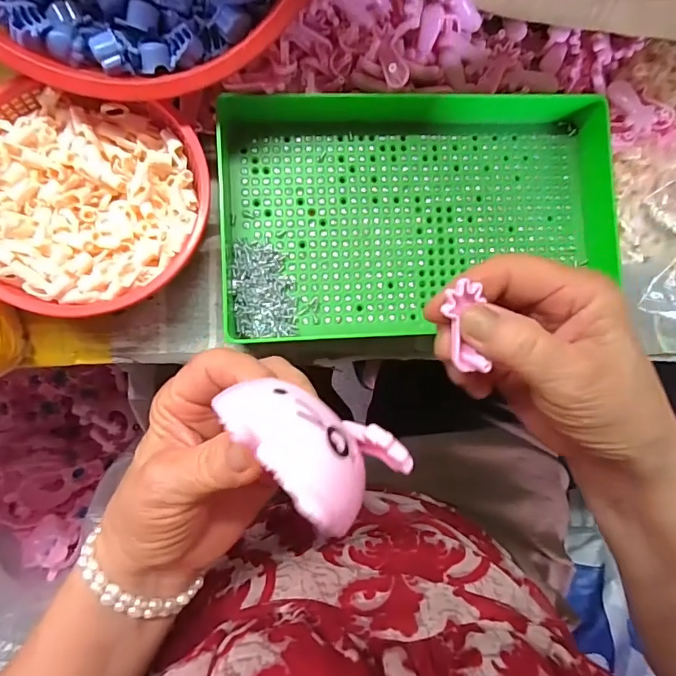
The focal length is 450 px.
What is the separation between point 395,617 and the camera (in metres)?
0.25

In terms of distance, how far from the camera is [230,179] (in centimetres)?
29.1

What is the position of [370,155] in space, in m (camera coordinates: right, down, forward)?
(0.021, -0.121, 0.301)

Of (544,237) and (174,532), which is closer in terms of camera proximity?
(174,532)

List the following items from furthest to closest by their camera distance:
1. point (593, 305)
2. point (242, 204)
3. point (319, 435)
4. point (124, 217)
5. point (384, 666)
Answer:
point (242, 204), point (124, 217), point (384, 666), point (593, 305), point (319, 435)

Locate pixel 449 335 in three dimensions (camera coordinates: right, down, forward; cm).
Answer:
(4.9, -0.1, 20.1)

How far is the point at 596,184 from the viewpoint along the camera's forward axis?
0.967 feet

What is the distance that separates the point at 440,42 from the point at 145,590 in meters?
0.36

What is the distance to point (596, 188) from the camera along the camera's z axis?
0.30 metres

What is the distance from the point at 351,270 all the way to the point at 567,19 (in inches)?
8.26

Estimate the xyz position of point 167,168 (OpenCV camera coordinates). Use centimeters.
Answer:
(-10.1, -10.0, 26.8)

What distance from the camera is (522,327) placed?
0.18m

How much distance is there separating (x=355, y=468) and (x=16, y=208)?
0.780 ft

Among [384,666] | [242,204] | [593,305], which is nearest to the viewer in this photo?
[593,305]

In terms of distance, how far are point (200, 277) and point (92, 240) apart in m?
0.07

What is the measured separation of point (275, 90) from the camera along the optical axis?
0.27 m

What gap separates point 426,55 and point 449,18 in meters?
0.02

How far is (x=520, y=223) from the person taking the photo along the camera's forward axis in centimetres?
30.7

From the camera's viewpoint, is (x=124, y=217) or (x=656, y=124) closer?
(x=124, y=217)

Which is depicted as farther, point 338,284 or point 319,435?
point 338,284

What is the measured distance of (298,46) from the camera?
281 mm

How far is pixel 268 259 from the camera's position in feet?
0.94

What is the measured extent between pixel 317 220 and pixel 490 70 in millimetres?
155
